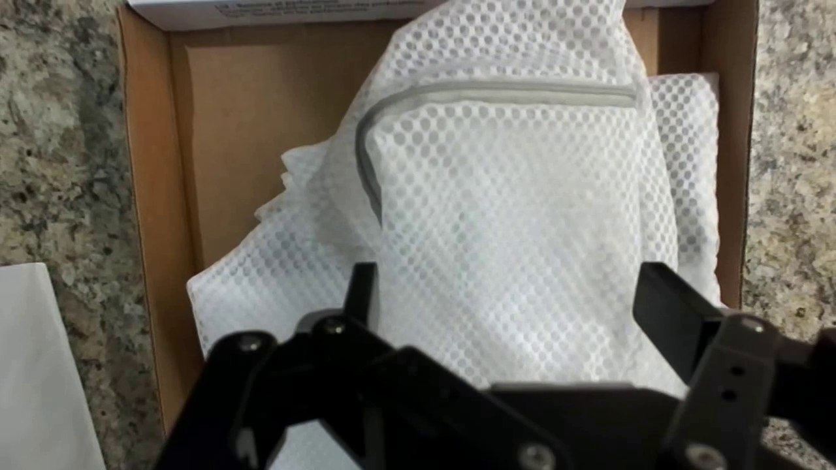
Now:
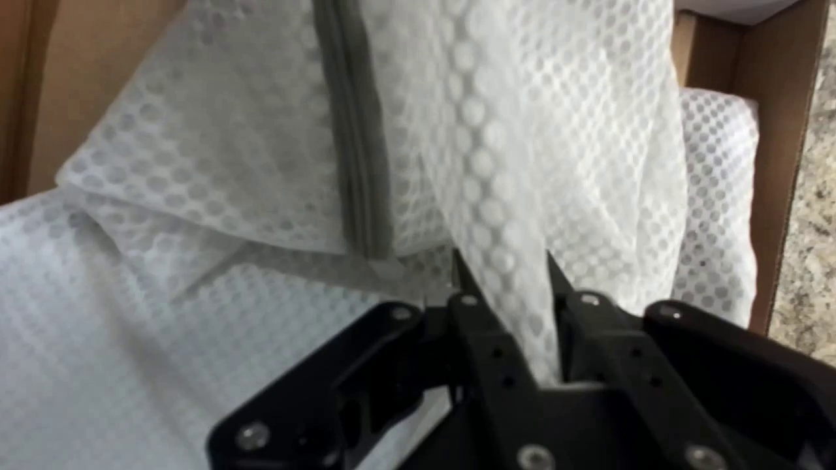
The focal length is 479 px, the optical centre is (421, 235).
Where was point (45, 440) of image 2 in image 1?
hidden
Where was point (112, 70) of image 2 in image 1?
[232, 157]
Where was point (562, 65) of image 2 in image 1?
[533, 108]
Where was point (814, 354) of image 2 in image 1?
[814, 262]
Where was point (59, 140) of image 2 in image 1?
[211, 211]
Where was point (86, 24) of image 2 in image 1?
[210, 130]
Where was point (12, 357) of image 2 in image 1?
hidden
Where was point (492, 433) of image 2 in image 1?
on the gripper
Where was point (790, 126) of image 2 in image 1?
[745, 90]
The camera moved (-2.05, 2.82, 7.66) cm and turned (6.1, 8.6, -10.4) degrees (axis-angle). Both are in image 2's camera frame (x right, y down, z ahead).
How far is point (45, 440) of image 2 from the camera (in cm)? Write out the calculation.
Same point in image 1: hidden, so can't triangulate
Depth ≈ 17.6 cm
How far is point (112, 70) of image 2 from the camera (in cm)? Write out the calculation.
Same point in image 1: (232, 157)
Lens distortion: small
With the camera's turn undone = (232, 157) rotated by (-6.1, -8.6, 10.4) degrees = (161, 163)
Shift in y = 163 - 70 = 93 px
Pixels from centre = 163 - 235 = -72 px
Depth = (focal length × move down - pixels from centre × move ahead) / shift = (479 × 2.82 - (-72) × 7.66) / 93 = (1350.78 - (-551.52)) / 93 = 1902.3 / 93 = 20.5 cm
